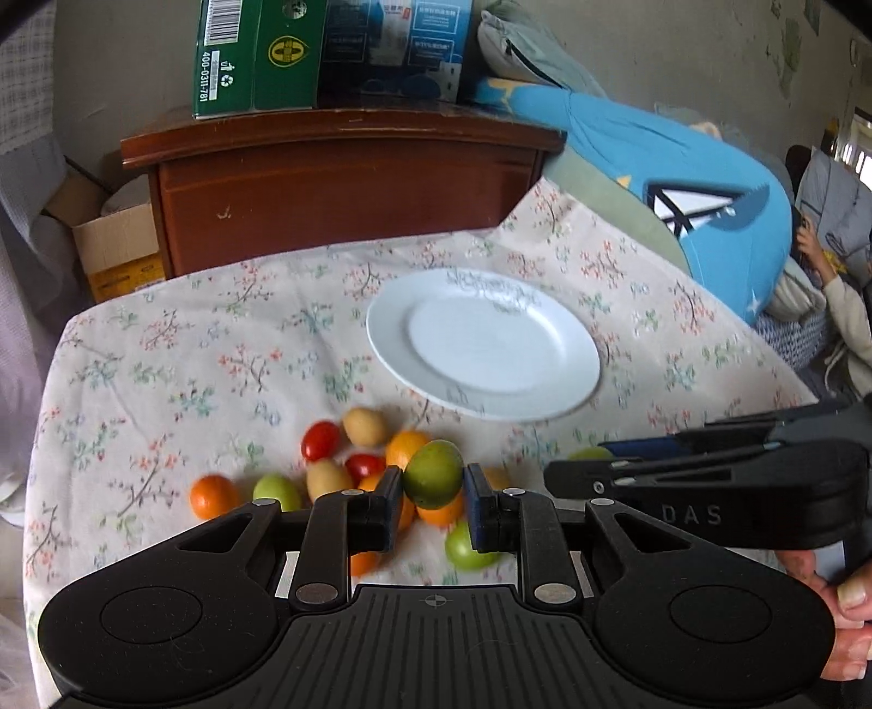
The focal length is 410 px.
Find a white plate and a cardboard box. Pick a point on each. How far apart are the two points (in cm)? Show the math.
White plate: pixel (479, 343), depth ≈ 34.8 cm
Cardboard box: pixel (259, 50), depth ≈ 23.6 cm
Gap across the image ≈ 31.0 cm
Depth gap = 34.8 - 23.6 = 11.2 cm
Total distance = √(gap across the image² + depth gap²) = √(31.0² + 11.2²) = 33.0 cm
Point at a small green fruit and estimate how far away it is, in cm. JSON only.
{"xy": [279, 488], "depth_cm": 20.1}
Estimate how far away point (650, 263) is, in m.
0.37
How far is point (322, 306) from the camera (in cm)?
36.2
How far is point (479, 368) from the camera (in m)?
0.32
